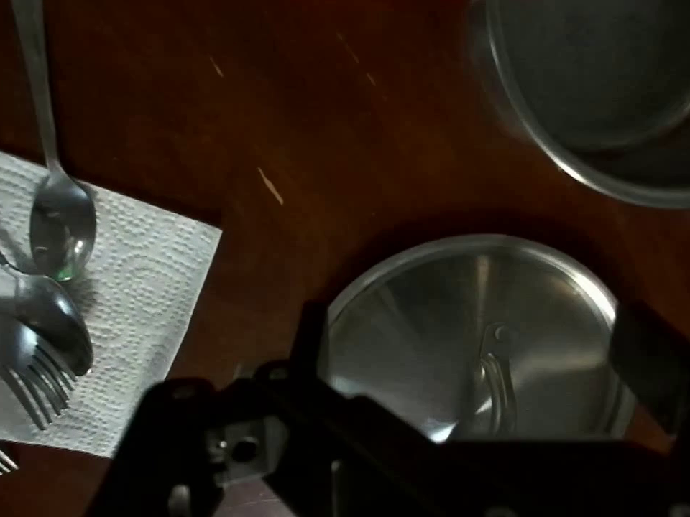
- pixel (x=407, y=77)-pixel (x=214, y=360) closer to camera: pixel (x=407, y=77)
- pixel (x=149, y=136) depth from viewpoint: 0.250 meters
- depth at pixel (x=124, y=19): 0.236 meters
- pixel (x=375, y=178) depth: 0.260 meters
- point-to-point distance pixel (x=489, y=103)–pixel (x=124, y=19): 0.168 meters
- camera range to pixel (x=489, y=103): 0.251 meters
